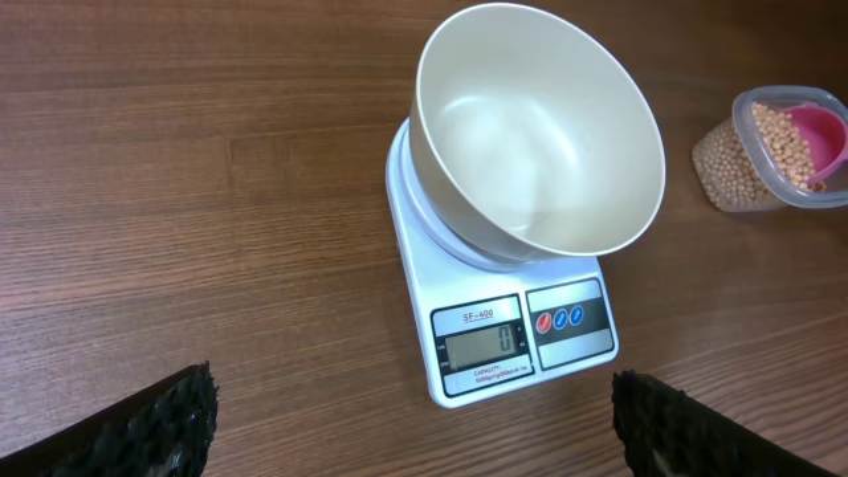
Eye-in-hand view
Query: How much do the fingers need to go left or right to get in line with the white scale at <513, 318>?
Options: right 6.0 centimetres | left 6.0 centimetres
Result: right 6.0 centimetres
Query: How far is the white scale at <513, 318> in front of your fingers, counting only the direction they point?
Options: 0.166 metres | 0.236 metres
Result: 0.166 metres
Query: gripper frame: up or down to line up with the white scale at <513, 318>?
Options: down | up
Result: down
